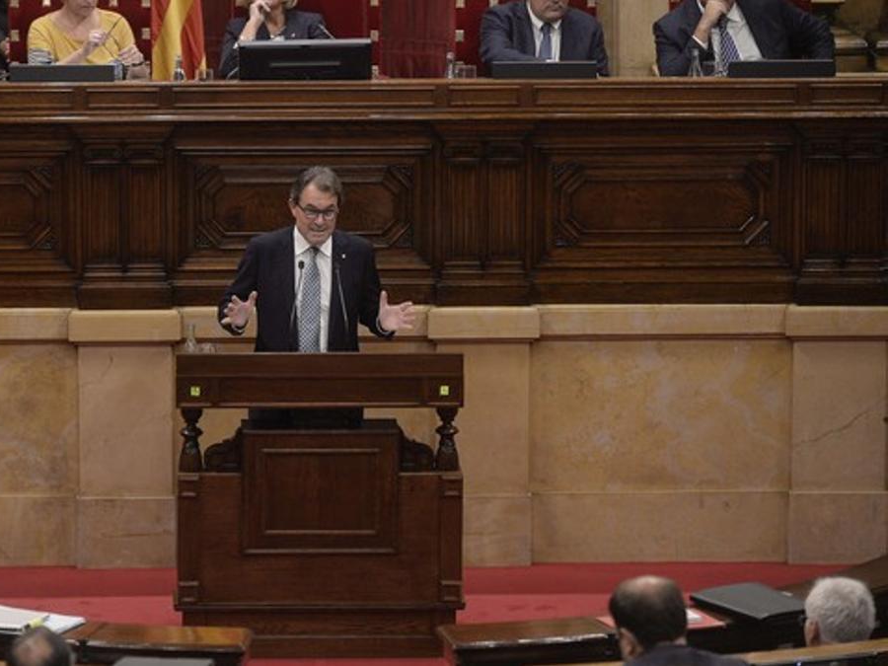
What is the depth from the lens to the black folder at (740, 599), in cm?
1357.8
